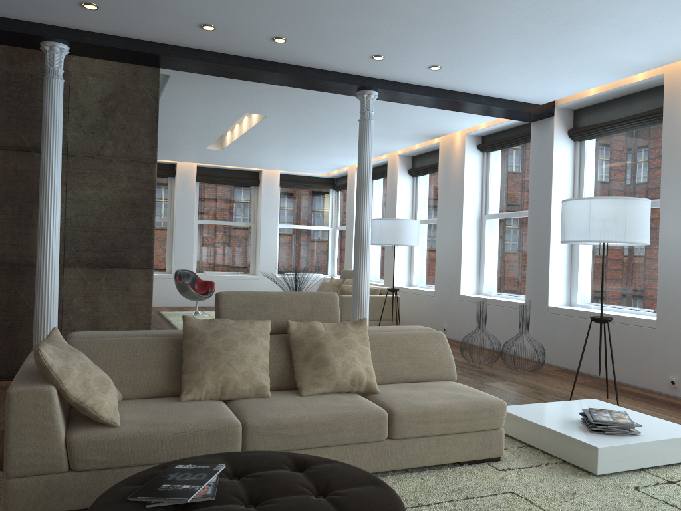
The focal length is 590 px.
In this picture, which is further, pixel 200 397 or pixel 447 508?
pixel 200 397

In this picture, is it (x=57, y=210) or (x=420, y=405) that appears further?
(x=57, y=210)

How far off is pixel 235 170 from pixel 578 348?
866 centimetres

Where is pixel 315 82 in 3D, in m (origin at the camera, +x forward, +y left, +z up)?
(5.87, 0.25, 1.72)

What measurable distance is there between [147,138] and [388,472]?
3.88 m

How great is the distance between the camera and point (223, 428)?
2.78 metres

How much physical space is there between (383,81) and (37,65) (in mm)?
3213

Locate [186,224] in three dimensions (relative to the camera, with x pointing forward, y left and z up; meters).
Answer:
(12.32, 3.22, 0.65)

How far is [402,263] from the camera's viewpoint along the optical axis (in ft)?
34.4

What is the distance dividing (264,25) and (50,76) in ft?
6.18

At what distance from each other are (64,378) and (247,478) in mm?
977

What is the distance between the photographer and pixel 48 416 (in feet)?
8.19

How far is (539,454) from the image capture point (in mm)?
3563

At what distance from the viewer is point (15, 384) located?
2.51 m

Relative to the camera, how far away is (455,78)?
5.92 m

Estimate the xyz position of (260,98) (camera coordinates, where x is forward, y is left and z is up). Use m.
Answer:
(6.94, 0.94, 1.84)

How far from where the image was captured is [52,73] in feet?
16.3

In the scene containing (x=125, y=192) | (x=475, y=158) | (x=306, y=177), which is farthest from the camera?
(x=306, y=177)

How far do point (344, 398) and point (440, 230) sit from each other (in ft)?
20.0

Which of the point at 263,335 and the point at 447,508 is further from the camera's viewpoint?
the point at 263,335

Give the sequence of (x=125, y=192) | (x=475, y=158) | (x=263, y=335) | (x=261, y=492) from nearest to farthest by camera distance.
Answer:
1. (x=261, y=492)
2. (x=263, y=335)
3. (x=125, y=192)
4. (x=475, y=158)

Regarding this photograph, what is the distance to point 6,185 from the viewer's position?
16.8 ft

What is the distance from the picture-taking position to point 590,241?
4.77 meters
